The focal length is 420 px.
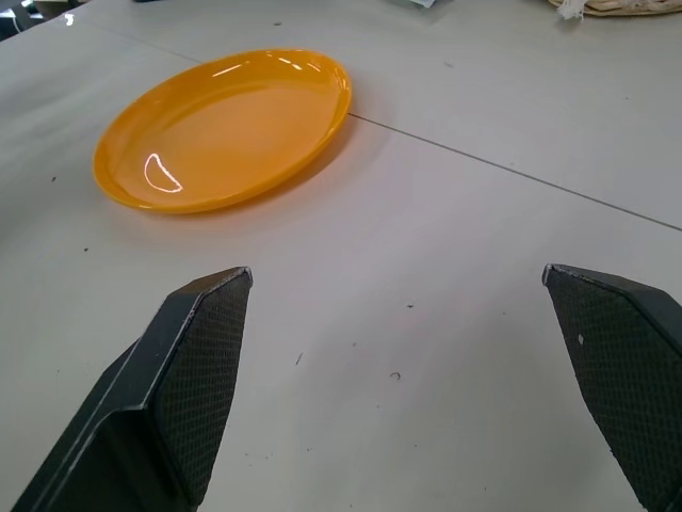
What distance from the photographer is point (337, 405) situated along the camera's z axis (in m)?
0.172

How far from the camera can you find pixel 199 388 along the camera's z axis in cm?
7.0

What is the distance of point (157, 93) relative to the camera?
0.365 metres

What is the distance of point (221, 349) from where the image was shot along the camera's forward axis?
0.266 feet

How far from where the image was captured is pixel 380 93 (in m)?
0.334

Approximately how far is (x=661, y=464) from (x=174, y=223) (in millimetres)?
266

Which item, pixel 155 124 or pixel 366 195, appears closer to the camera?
pixel 366 195

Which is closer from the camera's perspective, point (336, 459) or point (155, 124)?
point (336, 459)

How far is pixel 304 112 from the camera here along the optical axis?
0.324 m

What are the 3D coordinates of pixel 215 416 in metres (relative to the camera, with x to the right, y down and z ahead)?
(-0.022, 0.029, 0.076)

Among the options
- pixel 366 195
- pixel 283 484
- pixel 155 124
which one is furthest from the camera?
pixel 155 124

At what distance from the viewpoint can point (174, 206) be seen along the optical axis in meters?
0.260

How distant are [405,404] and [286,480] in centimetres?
5.3

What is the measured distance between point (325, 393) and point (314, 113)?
0.715 feet

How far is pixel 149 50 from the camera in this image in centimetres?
49.9

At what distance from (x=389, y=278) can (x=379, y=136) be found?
0.127 metres

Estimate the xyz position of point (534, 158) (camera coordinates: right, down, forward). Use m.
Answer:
(0.121, -0.059, 0.255)

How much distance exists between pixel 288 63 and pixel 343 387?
291 mm

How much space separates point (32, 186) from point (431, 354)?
34.3 cm

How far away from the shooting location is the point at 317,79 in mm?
345

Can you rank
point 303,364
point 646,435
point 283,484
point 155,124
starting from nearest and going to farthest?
point 646,435 < point 283,484 < point 303,364 < point 155,124

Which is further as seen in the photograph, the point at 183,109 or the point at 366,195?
the point at 183,109

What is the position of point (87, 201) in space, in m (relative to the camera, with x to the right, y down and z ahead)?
(-0.185, -0.040, 0.311)
